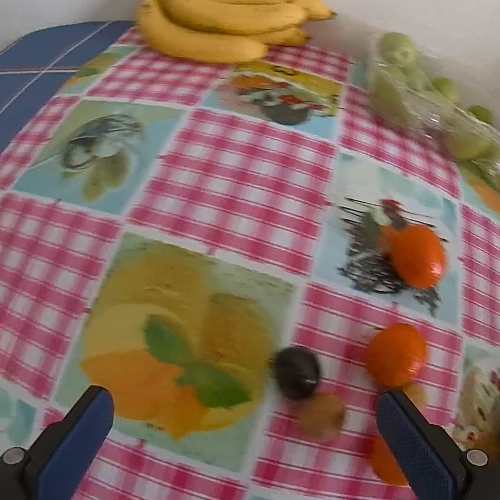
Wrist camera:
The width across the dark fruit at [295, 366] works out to 0.023 m.
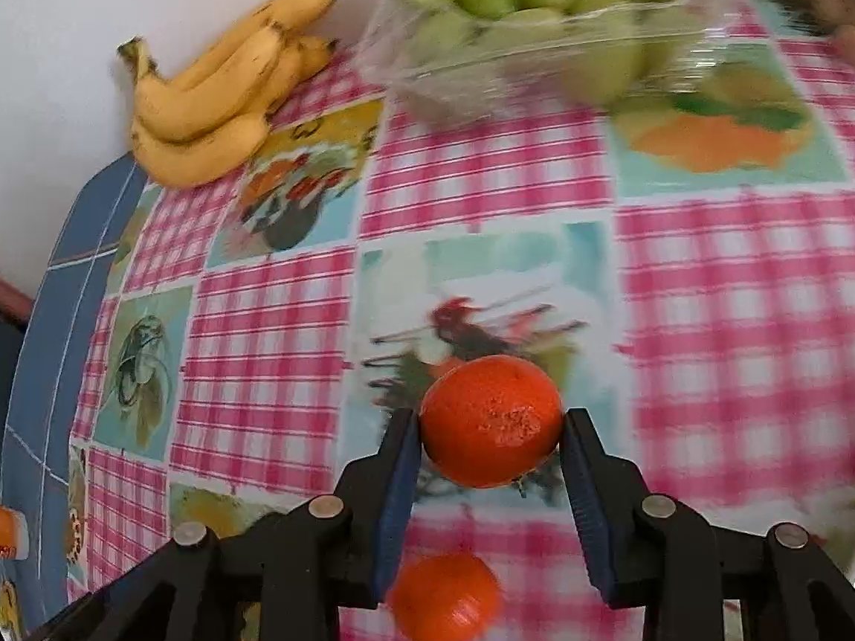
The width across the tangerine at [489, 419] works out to 0.038 m.
